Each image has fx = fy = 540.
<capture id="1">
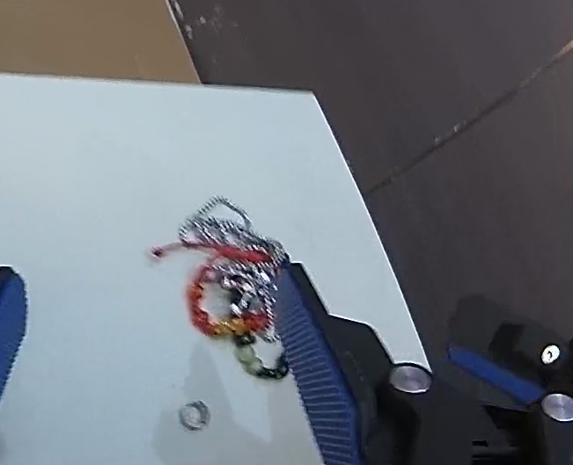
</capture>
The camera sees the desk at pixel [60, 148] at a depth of twenty-four centimetres.
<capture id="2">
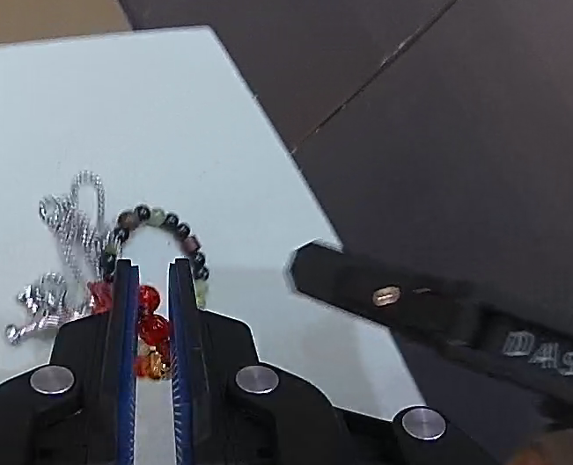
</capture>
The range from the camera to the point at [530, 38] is fifty-three centimetres.
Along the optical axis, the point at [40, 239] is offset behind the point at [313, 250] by four centimetres.
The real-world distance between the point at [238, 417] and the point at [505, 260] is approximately sixty-one centimetres.
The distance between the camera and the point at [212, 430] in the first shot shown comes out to twenty-four centimetres.
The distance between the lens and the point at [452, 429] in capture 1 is eight centimetres.
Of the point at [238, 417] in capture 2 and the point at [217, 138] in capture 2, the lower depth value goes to the point at [238, 417] in capture 2.
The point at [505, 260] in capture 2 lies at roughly sixty-two centimetres from the camera.
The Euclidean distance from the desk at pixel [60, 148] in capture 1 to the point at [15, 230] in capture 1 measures five centimetres.
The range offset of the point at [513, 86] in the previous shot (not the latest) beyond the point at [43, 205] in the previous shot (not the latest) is forty-two centimetres.
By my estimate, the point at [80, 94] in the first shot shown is twenty-six centimetres from the camera.
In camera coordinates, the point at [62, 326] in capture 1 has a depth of twenty-one centimetres.
